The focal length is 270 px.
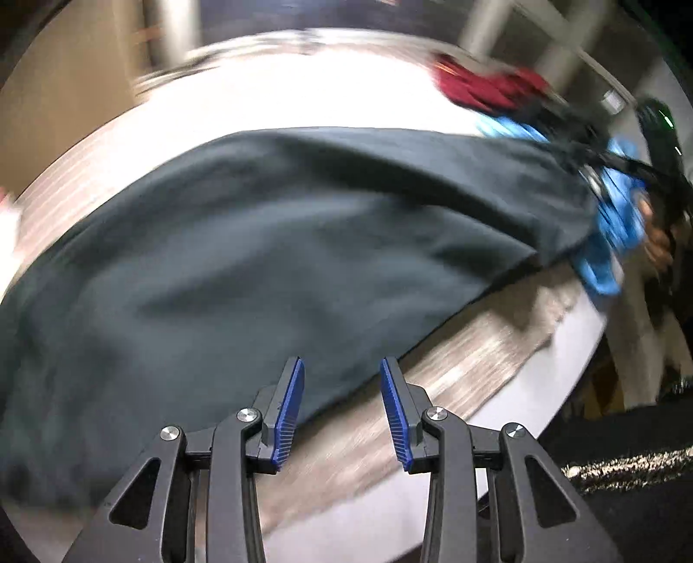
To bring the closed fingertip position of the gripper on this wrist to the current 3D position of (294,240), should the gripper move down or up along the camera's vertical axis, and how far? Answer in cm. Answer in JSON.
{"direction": "up", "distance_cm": 6.8}

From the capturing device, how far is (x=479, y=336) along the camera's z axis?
0.623 ft

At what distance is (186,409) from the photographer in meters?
0.127

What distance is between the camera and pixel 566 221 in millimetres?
234

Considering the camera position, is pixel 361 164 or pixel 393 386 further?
pixel 361 164

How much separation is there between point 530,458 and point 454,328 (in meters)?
0.144

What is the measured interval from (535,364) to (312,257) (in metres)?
0.213

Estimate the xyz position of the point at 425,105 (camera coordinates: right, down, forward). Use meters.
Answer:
(0.114, -0.254, 0.289)

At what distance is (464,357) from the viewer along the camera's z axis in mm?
182

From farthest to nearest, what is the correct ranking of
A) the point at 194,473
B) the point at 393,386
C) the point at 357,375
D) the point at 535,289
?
the point at 535,289 → the point at 357,375 → the point at 393,386 → the point at 194,473

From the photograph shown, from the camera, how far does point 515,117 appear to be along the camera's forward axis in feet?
1.073

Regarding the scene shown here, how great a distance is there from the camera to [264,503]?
125 millimetres

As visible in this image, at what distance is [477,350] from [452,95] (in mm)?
402

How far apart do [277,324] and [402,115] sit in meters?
0.275

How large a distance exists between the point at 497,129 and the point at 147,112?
49.0cm

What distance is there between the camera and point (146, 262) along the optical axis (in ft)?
0.483

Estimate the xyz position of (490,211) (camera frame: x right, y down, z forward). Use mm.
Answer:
(132, -71, 205)

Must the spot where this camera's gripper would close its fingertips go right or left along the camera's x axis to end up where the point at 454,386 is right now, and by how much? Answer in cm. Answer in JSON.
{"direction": "right", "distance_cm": 8.1}

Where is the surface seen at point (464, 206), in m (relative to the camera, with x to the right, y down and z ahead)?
(0.103, -0.072, 0.203)

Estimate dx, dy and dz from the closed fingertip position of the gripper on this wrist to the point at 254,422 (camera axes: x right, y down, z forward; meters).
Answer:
(-0.027, 0.005, -0.060)

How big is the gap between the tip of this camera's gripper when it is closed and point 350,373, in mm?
29

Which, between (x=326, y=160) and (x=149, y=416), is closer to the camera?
(x=149, y=416)

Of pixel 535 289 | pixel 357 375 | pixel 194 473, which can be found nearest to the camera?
pixel 194 473

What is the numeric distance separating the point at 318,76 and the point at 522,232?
0.316m

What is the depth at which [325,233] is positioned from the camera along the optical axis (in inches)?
6.89

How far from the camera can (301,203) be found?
0.584ft

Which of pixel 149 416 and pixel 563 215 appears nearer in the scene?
pixel 149 416
